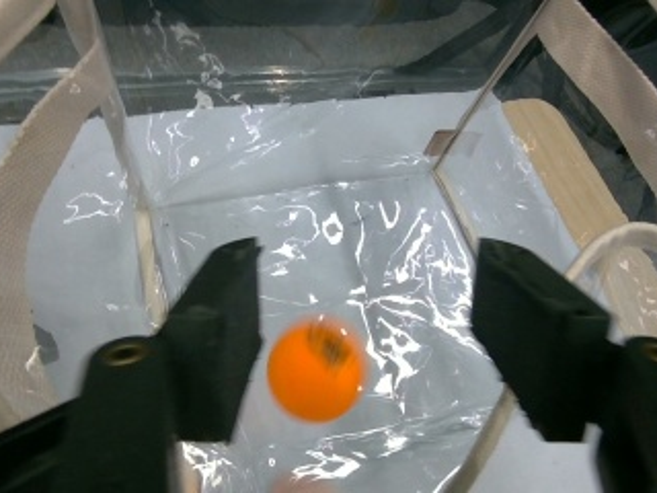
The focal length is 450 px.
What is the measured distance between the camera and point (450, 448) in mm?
282

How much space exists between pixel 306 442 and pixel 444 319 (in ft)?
0.425

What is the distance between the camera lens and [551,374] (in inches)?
2.95

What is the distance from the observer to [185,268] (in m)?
0.302

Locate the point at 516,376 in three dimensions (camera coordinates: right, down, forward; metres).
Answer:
(0.036, 0.025, 0.085)

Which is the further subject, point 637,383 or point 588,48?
point 588,48

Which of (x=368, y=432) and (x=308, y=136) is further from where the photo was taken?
(x=308, y=136)

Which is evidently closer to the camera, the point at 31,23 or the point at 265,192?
the point at 31,23

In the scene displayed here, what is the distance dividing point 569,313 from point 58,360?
0.921 ft

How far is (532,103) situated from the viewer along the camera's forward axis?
1.507 feet

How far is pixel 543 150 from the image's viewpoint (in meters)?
0.428

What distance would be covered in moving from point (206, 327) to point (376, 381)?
23.8 cm

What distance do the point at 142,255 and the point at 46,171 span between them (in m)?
0.148

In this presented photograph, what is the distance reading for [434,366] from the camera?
305 mm

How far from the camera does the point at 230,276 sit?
8.6 cm

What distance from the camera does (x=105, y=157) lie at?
1.072ft

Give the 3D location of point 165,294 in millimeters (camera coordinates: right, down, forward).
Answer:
(-105, 31, 286)
